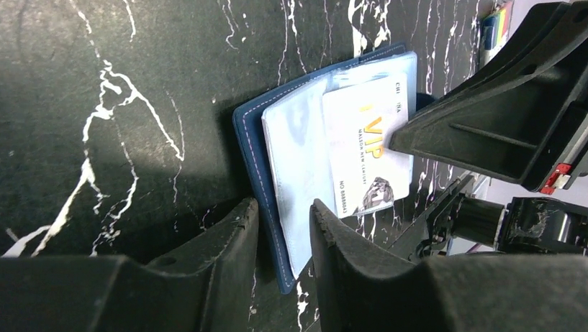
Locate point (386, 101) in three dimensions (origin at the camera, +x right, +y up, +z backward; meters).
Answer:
(0.055, 0.038, -0.185)

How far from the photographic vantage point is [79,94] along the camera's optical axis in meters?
0.089

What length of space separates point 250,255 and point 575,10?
20.7cm

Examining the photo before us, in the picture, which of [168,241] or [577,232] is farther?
[577,232]

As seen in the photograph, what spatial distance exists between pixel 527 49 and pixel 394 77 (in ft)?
0.251

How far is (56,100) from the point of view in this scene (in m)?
0.085

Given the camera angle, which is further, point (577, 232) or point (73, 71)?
point (577, 232)

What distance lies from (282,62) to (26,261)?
0.133 meters

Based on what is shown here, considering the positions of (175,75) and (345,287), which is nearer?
(345,287)

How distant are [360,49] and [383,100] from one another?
41 millimetres

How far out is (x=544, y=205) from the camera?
0.386 m

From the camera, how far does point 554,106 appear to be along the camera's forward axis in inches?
6.79

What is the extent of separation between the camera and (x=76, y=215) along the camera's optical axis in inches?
3.70

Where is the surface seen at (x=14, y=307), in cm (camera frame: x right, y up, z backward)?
(-2.8, -1.4, -3.0)

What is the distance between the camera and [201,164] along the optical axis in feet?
0.411

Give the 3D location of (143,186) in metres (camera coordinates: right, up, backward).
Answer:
(-0.053, -0.007, -0.109)

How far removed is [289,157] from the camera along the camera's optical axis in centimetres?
14.9

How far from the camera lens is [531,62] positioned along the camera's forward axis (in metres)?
0.170

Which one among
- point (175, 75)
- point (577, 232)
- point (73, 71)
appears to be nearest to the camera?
point (73, 71)

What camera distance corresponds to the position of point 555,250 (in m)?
0.358

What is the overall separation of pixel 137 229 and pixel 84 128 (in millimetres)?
39

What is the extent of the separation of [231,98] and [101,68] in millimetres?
50

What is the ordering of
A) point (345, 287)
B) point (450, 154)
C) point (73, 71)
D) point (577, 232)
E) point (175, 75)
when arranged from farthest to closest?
1. point (577, 232)
2. point (450, 154)
3. point (175, 75)
4. point (73, 71)
5. point (345, 287)
